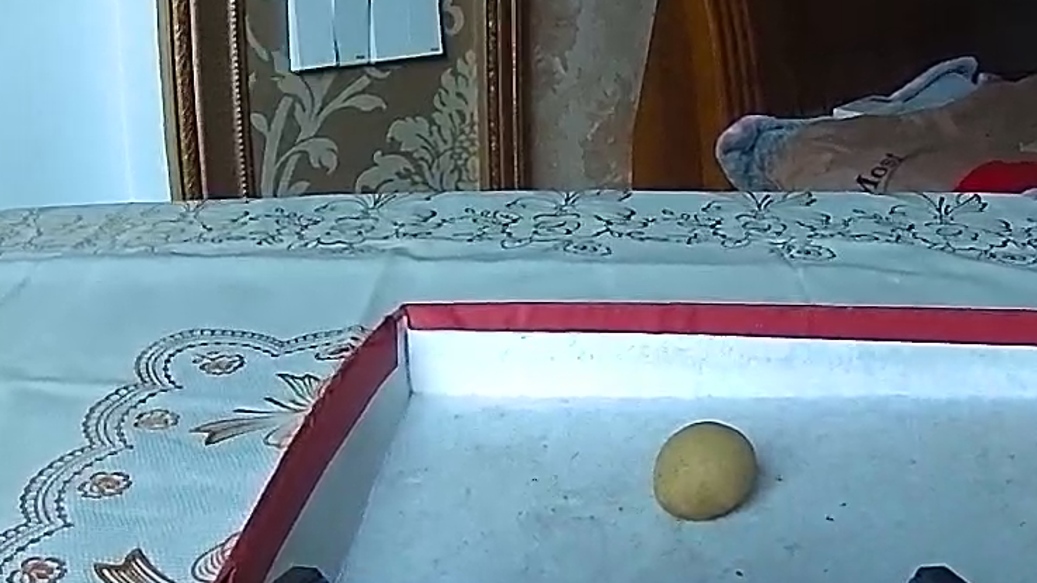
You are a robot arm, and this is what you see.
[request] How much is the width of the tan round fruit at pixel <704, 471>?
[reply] About 3.0 cm.
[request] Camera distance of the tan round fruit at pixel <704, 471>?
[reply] Its depth is about 30.0 cm.
